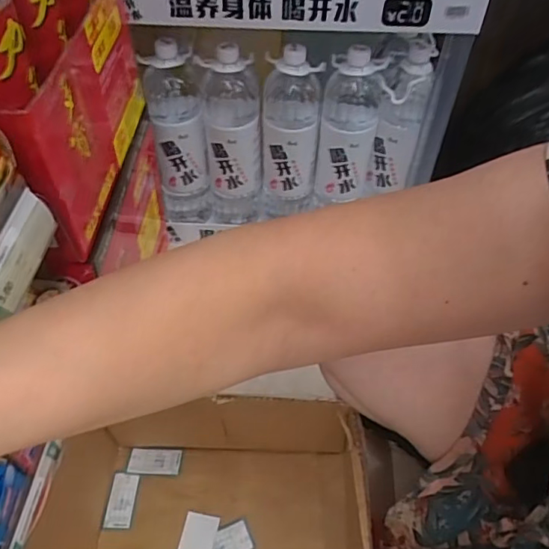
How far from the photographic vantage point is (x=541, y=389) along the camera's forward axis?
0.424m

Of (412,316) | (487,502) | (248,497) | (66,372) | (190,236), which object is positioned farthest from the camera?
(190,236)

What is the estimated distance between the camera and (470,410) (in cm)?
42.4

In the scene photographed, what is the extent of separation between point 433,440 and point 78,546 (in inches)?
15.19

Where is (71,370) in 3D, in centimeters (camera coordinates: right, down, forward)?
(-8.3, 3.9, 22.2)

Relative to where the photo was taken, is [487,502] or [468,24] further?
[468,24]

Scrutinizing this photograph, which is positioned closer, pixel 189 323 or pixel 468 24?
pixel 189 323

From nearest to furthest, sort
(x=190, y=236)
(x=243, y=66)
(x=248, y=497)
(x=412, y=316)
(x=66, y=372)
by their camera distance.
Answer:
(x=66, y=372) < (x=412, y=316) < (x=248, y=497) < (x=243, y=66) < (x=190, y=236)

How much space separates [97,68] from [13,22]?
0.485 feet

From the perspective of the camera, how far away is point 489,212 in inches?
9.11

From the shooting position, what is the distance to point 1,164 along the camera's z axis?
0.390 metres

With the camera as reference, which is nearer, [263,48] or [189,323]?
[189,323]

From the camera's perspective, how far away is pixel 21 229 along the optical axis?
411mm

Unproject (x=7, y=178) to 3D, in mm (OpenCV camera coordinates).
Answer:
(-191, -69, 388)

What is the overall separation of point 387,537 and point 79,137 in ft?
1.628

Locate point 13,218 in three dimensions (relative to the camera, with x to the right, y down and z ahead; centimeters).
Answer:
(-19.6, -4.2, 40.8)

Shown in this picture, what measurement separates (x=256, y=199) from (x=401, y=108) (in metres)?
0.297

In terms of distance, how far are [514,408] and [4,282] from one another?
39.4cm

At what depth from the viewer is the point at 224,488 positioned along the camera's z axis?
613mm

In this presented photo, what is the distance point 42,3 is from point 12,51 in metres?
0.078

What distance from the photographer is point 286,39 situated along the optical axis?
2.359 ft

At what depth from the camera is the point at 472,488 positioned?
0.447m

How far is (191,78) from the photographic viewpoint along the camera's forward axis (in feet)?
2.638
